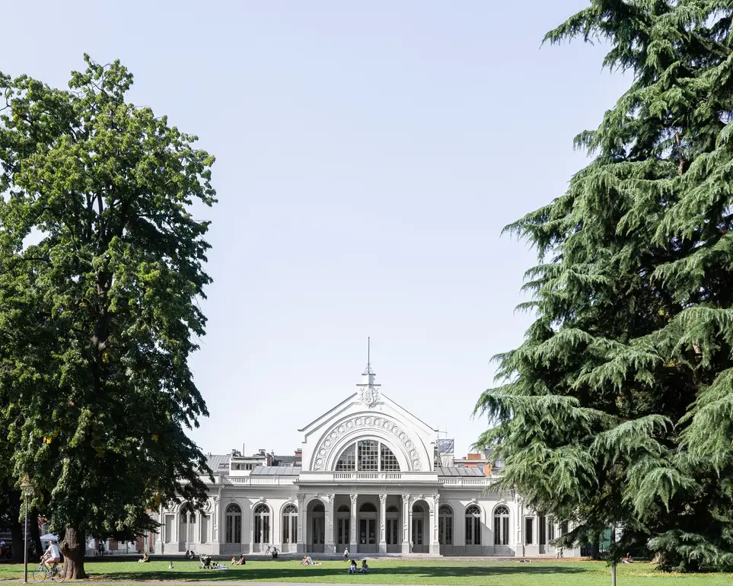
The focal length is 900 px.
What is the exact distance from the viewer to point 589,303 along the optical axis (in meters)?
14.5

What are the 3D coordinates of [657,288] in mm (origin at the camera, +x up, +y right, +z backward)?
(68, 4738, -14669)

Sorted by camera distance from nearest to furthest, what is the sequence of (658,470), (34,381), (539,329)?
(658,470)
(539,329)
(34,381)

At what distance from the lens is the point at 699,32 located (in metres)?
14.3

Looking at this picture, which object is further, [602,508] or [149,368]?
[149,368]

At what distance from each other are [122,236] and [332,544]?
32794 millimetres

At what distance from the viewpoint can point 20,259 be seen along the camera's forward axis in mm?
26957

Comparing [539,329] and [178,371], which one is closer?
[539,329]

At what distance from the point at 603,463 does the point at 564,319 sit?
250cm

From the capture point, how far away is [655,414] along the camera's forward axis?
45.4 ft

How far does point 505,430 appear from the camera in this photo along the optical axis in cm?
1383

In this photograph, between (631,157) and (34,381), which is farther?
(34,381)

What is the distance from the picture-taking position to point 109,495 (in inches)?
1029

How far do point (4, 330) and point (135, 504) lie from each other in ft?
20.9

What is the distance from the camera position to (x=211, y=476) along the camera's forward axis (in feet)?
108

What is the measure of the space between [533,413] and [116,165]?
58.1 feet

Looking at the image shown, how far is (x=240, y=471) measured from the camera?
200ft

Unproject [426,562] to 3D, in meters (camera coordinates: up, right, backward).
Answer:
(-13.69, 3.06, -45.87)

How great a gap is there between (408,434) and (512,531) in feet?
30.8

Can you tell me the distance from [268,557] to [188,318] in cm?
2998

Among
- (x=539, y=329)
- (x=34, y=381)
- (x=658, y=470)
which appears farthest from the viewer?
(x=34, y=381)

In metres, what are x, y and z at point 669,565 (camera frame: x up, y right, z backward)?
(-4.24, 4.72, -14.02)

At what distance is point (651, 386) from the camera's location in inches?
533
